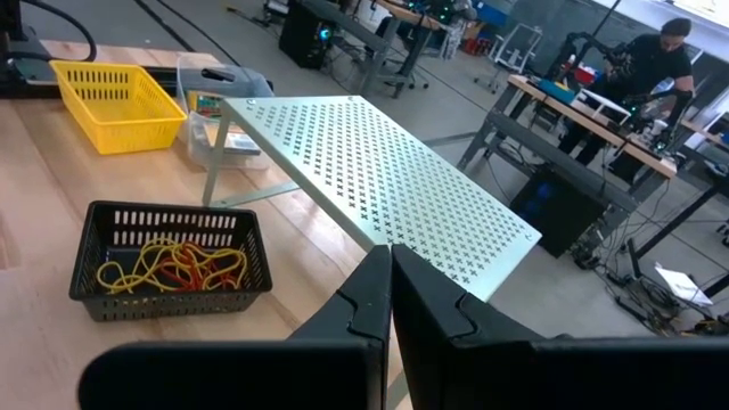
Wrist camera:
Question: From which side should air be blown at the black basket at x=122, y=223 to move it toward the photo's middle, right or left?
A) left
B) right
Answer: A

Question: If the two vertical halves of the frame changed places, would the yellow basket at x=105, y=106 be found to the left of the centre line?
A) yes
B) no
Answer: B

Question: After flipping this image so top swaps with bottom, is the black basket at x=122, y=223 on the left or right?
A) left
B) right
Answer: A

